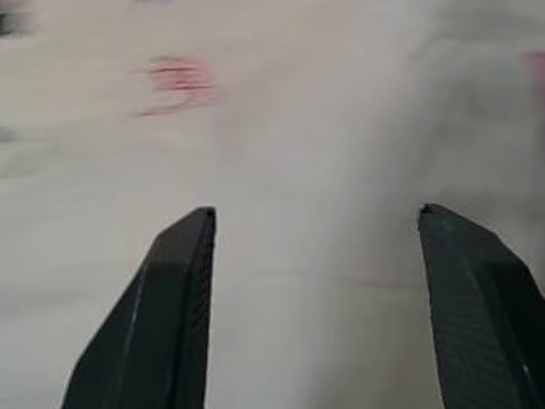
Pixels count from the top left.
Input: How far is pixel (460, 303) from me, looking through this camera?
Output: 91 mm.
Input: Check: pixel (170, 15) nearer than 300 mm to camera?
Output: Nope.
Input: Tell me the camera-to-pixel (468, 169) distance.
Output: 227 mm.
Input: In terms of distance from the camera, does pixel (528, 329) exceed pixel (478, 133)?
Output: Nope.
